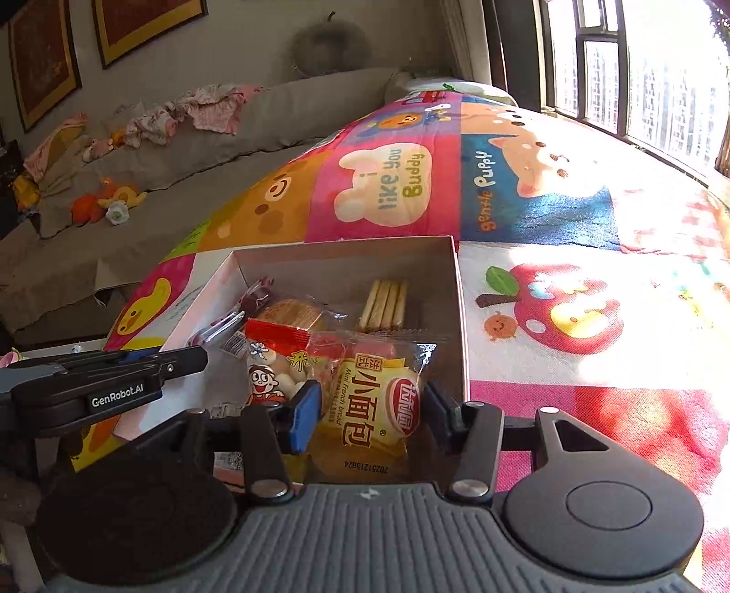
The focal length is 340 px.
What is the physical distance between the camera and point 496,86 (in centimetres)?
92.7

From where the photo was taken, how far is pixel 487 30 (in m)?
0.805

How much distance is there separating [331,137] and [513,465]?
62.4cm

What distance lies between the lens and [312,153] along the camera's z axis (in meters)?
0.546

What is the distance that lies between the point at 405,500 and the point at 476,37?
4.169 ft

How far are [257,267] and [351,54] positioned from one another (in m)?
1.362

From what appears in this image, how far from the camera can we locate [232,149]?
1264mm

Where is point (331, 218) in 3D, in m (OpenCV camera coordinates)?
(-0.051, -0.119, 0.440)

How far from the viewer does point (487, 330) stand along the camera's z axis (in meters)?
0.268

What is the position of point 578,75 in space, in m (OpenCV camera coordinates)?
(2.080, -2.310, 2.312)

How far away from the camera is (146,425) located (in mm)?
174

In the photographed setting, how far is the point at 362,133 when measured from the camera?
53.1 centimetres

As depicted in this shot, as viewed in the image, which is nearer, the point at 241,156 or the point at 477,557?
the point at 477,557

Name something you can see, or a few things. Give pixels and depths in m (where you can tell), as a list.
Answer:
- quilt (570, 319): 0.259 m
- open cardboard box (346, 243)
- yellow mini bread packet (365, 405): 0.151 m
- red candy bag (273, 360): 0.200 m
- wrapped bun (292, 314): 0.255 m

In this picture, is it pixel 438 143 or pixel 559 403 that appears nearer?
pixel 559 403

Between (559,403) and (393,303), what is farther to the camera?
(393,303)

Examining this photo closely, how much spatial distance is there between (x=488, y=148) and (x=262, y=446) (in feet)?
1.519

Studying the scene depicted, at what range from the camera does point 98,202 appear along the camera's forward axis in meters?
1.111
